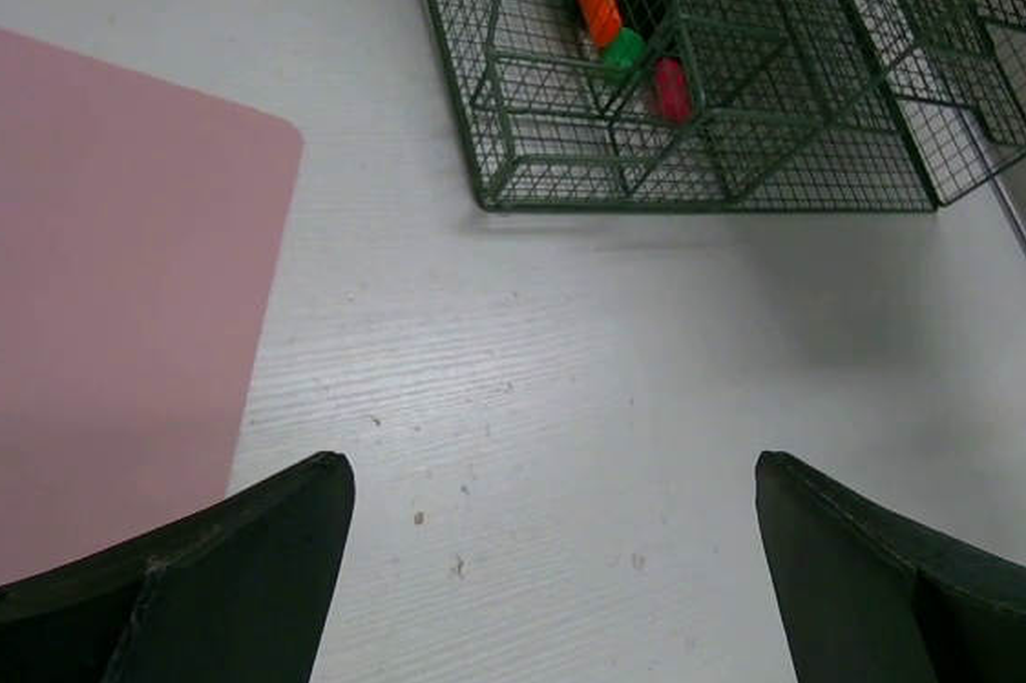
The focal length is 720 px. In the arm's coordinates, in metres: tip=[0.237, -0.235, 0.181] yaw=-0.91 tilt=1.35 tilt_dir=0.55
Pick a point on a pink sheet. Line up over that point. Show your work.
Pink sheet: at (101, 287)
Spot straight below the gripper: (385, 590)
Gap right in the picture ≈ -0.126 m
Gap up in the picture ≈ 0.110 m
Picture right, in the arm's axes = (cos(yaw), sin(yaw)) = (cos(-0.91), sin(-0.91)) = (0.614, -0.790)
Picture up, in the arm's axes = (-sin(yaw), cos(yaw)) = (0.790, 0.614)
Move = gap right × picture right + gap up × picture up = -0.126 × (0.614, -0.790) + 0.110 × (0.790, 0.614) = (0.010, 0.167) m
Goal = tip + move = (0.237, -0.235) + (0.010, 0.167) = (0.247, -0.068) m
Distance to move = √(0.010² + 0.167²) = 0.167 m
Already lined up (within 0.02 m)? 0.167 ≥ 0.02, so no
